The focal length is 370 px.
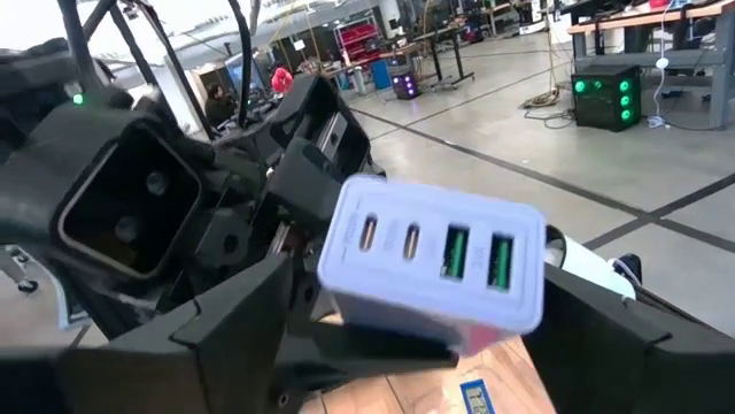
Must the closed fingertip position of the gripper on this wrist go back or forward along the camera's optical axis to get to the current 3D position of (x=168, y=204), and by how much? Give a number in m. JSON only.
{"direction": "forward", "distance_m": 0.028}

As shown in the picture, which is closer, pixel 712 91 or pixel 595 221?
pixel 595 221

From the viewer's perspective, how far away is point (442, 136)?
14.673 ft

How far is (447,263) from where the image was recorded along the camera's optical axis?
0.080 m

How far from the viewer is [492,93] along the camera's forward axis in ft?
17.434

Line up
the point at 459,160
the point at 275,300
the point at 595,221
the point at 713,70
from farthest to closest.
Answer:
the point at 459,160
the point at 713,70
the point at 595,221
the point at 275,300

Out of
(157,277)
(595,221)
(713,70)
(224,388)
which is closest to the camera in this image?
(224,388)

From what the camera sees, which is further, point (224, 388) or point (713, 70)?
point (713, 70)

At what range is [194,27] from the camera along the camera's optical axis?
14.154 ft

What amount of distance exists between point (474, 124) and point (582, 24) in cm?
145.7

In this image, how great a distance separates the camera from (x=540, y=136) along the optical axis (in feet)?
11.681

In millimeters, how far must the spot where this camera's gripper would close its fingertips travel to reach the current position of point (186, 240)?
86

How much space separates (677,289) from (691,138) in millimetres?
1683

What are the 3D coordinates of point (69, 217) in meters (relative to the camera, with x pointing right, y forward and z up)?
(-0.089, 0.111, -0.004)

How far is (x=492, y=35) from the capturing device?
256.65 inches

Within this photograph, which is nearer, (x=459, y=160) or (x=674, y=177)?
(x=674, y=177)

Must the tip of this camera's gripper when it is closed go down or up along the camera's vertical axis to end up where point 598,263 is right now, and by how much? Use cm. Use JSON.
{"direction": "down", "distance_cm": 6.1}

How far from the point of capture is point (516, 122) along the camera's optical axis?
409.1cm

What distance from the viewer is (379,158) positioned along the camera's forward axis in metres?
4.424

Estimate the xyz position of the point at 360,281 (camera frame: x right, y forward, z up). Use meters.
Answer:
(-0.001, 0.078, -0.016)

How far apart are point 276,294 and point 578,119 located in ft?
13.270

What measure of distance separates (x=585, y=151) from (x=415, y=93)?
3.684 meters

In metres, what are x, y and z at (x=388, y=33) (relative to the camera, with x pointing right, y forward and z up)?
(0.362, 5.892, 2.716)

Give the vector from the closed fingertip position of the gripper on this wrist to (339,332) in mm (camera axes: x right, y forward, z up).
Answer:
(-19, 6, -21)

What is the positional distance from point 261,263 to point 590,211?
2.600m

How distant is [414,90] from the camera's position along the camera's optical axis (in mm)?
6200

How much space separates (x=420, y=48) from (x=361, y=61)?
1.054 metres
